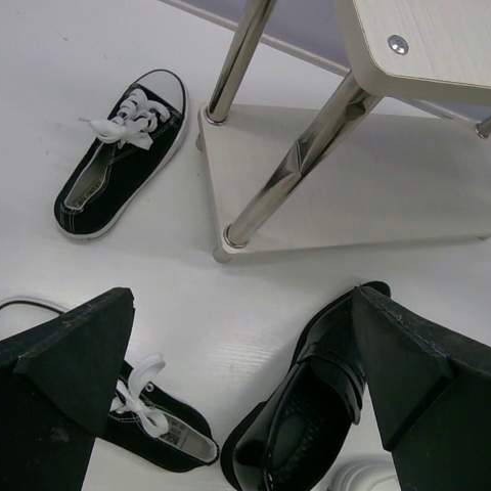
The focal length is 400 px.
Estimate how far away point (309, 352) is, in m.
0.435
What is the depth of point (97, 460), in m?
0.392
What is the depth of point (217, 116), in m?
0.481
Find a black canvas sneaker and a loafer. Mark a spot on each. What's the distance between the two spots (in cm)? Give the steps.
Black canvas sneaker: pixel (139, 137), depth ≈ 44.8 cm
Loafer: pixel (285, 445), depth ≈ 38.4 cm
Gap across the image ≈ 35.3 cm
Depth gap = 44.8 - 38.4 = 6.4 cm
Total distance = √(gap across the image² + depth gap²) = √(35.3² + 6.4²) = 35.9 cm
